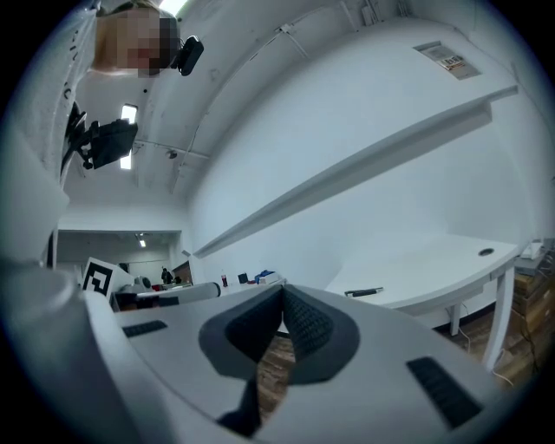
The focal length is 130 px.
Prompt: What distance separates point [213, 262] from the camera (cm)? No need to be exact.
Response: Around 244 centimeters.

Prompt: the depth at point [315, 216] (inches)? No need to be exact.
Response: Somewhere near 45 inches.

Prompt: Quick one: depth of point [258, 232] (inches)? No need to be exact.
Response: Estimated at 63 inches.

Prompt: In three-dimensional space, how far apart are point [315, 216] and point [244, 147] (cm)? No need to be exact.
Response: It comes to 132 centimeters.

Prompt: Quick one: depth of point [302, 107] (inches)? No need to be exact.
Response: Looks like 41 inches.

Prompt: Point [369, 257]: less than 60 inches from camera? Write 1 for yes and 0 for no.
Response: 1

